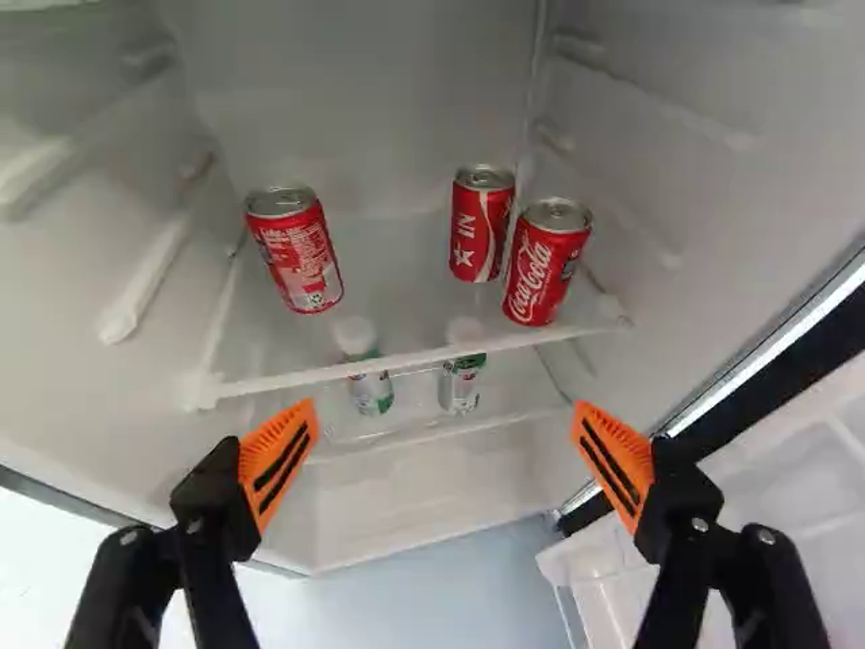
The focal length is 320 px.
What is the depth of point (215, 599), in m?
0.083
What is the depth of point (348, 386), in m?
0.400
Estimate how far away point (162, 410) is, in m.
0.224
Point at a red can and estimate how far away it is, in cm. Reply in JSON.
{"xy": [295, 254], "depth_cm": 25.9}
